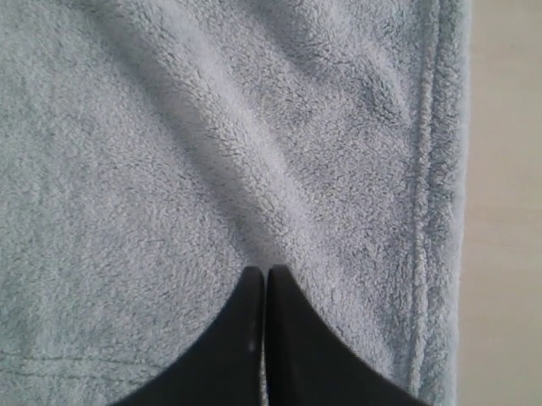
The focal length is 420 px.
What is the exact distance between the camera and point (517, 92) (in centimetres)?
19.5

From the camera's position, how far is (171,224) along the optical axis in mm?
183

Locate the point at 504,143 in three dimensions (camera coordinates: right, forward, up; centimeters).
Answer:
(10.8, 19.4, 2.0)

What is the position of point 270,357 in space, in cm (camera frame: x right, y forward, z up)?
(0.0, 10.2, -4.1)

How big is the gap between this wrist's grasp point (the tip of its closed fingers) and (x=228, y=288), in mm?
67

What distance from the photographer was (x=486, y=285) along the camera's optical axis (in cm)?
19.1

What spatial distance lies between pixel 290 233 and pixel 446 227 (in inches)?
2.80

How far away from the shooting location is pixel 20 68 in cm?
18.4

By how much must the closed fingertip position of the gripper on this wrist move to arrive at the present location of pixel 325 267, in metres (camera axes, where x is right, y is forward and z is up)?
(0.025, 0.066, -0.004)

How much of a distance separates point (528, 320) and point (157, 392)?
0.19 metres

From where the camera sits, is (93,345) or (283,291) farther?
(93,345)

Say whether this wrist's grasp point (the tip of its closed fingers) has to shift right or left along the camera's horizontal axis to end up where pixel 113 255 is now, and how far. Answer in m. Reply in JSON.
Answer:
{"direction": "left", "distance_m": 0.067}

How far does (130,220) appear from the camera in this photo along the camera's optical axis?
0.18m

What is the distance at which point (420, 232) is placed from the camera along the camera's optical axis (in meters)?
0.19

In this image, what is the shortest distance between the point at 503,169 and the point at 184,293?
6.09 inches

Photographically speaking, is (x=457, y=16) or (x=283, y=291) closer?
(x=283, y=291)

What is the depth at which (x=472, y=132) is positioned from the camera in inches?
7.61

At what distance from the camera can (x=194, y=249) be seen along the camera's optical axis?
7.22 inches

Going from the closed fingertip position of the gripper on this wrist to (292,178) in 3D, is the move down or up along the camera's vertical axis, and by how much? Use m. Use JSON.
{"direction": "up", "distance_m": 0.036}

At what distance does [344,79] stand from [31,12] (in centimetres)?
14.2

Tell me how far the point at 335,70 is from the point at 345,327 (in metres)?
0.12

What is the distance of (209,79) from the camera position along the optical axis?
18.6 centimetres

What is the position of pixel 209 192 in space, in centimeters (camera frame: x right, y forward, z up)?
(-2.7, 18.5, -0.2)

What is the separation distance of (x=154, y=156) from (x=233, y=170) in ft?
0.12

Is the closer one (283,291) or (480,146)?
(283,291)
